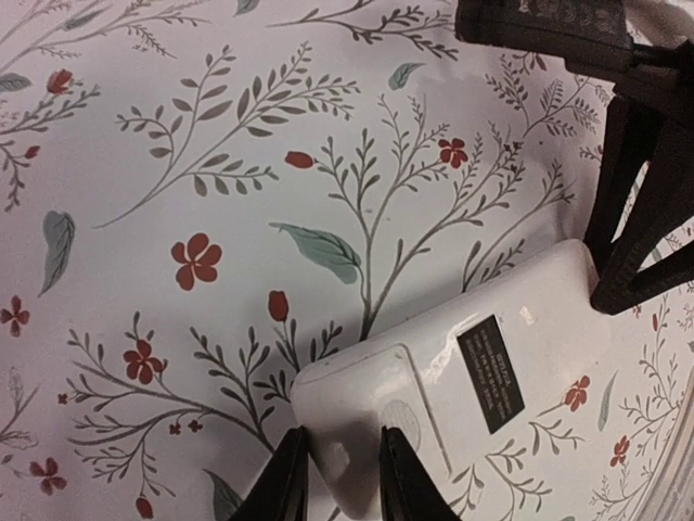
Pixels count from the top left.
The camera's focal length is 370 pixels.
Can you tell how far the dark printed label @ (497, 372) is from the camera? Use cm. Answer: 10.9 cm
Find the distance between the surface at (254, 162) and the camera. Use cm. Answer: 11.8 cm
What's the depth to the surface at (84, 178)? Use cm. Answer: 10.1 cm
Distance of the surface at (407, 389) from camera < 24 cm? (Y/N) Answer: Y
